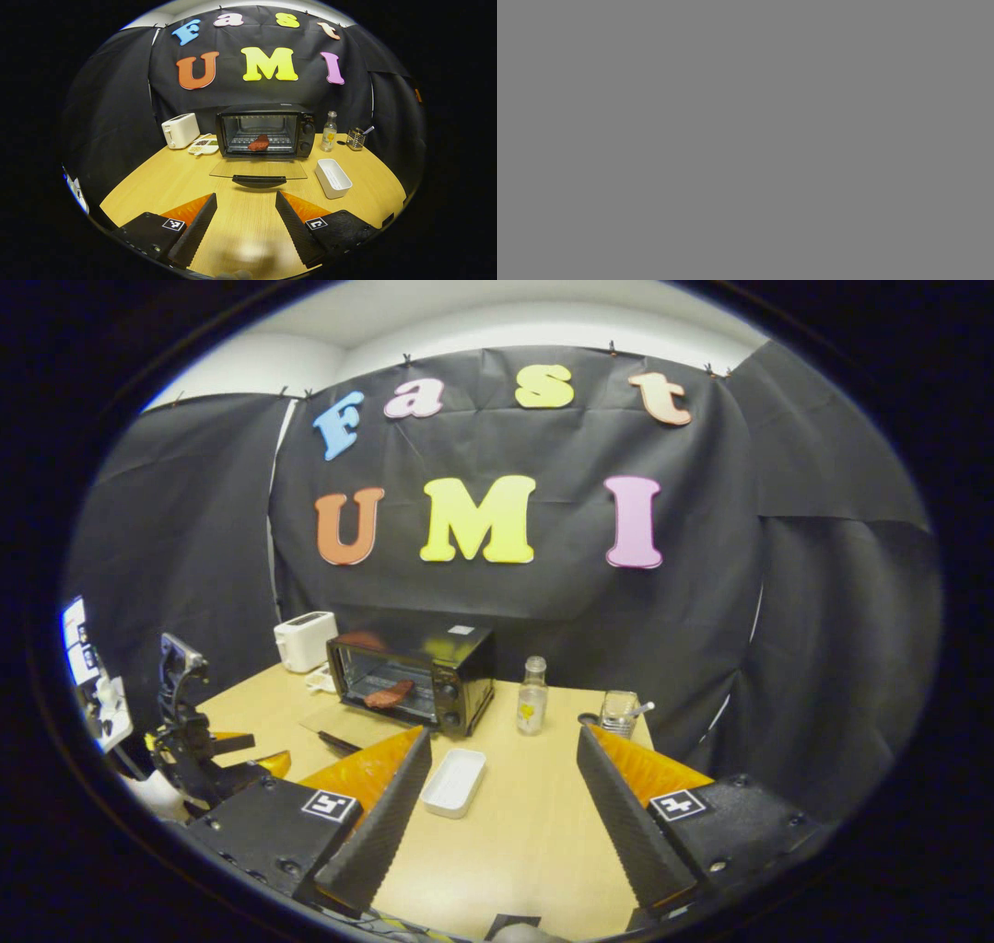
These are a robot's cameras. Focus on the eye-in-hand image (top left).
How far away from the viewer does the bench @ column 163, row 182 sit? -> It's about 33.6cm away.
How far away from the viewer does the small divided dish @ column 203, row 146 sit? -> It's about 54.0cm away.
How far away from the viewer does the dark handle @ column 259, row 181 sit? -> It's about 28.9cm away.
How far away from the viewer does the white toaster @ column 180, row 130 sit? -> It's about 53.6cm away.
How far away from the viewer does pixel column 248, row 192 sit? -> It's about 30.3cm away.
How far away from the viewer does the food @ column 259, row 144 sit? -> It's about 42.2cm away.
